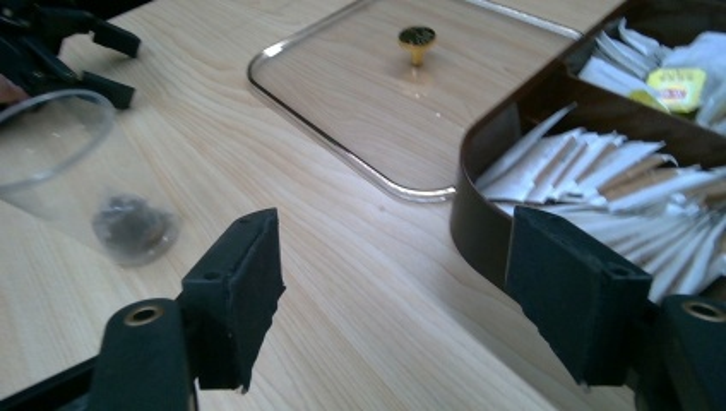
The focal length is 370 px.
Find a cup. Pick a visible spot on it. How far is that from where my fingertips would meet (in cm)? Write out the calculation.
Where the fingertips would meet: at (391, 234), depth ≈ 11.2 cm
Cup: at (76, 175), depth ≈ 17.3 cm
Forward = object depth − fingertip depth = 17.3 − 11.2 = 6.1 cm
Right of the fingertips ≈ -14.3 cm
Down from the fingertips ≈ -2.3 cm
Total distance = √(forward² + right² + down²) = √(6.1² + (-14.3)² + (-2.3)²) = 15.7 cm
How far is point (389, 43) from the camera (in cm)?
36.7
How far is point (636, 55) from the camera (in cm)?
25.2
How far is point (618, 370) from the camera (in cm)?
7.0
